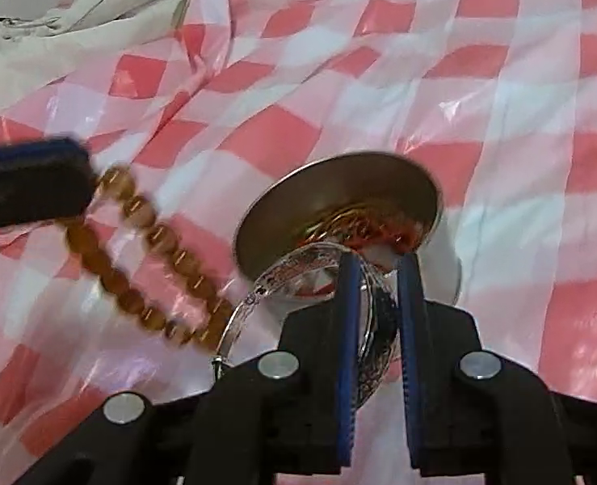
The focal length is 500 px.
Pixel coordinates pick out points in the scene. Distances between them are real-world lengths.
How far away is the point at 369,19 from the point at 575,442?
458mm

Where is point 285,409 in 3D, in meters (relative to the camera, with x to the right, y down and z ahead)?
(-0.003, 0.028, 0.080)

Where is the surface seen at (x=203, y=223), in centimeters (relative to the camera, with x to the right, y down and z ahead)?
(-5.6, -1.0, 28.7)

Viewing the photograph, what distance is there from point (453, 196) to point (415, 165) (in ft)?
0.159

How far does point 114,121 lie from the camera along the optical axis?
46.9 cm

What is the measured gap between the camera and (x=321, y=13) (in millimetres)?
479

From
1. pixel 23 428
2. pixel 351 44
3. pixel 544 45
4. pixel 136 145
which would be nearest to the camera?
pixel 23 428

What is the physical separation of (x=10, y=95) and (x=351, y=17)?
411 mm

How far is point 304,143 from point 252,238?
0.110m

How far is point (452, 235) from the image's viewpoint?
247 millimetres

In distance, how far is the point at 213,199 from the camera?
0.296 m

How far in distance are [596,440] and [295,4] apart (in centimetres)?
53.9

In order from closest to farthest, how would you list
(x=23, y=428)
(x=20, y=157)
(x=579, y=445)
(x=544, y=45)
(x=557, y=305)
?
1. (x=579, y=445)
2. (x=20, y=157)
3. (x=557, y=305)
4. (x=23, y=428)
5. (x=544, y=45)

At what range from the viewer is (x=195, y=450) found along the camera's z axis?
2.69 inches

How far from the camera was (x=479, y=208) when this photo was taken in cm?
24.9

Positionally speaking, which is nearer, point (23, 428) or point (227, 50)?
point (23, 428)

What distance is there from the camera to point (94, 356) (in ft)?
0.821

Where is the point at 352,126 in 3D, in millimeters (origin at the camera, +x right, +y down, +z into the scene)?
(36, -78, 327)

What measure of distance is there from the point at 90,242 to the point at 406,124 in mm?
228

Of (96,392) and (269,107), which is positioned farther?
(269,107)

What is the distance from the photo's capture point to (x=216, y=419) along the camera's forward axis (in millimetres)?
75

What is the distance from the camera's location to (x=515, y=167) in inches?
9.96

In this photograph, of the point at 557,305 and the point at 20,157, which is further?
the point at 557,305
